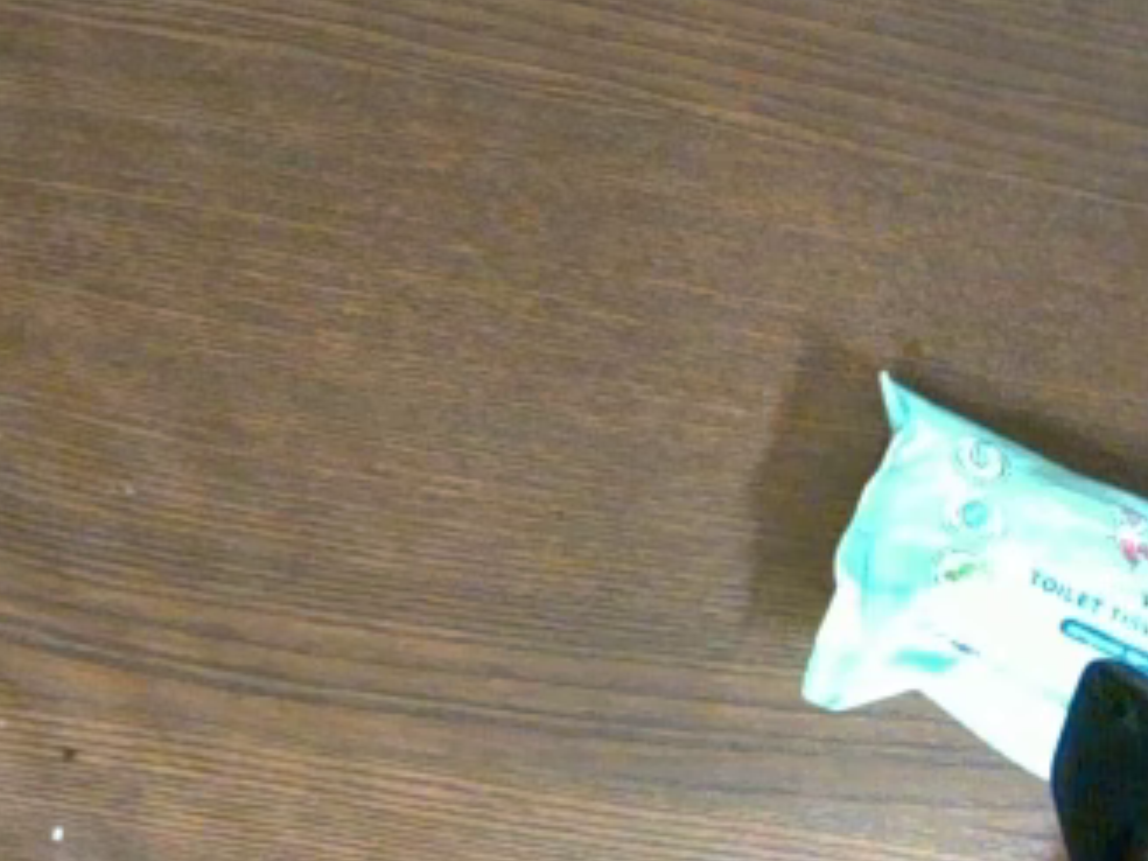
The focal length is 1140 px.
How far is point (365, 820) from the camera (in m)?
0.282
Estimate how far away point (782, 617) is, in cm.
29.5
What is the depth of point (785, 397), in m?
0.302
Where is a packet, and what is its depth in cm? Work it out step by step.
Position in the image: (1023, 575)
Opposite edges: (986, 740), (1099, 484)
Size in the image = sqrt((1099 - 986)^2 + (740 - 484)^2) = 280 px
Actual size: about 6.8 cm
Depth = focal length * actual size / size in the image = 1140 * 6.8 / 280 = 27.7 cm
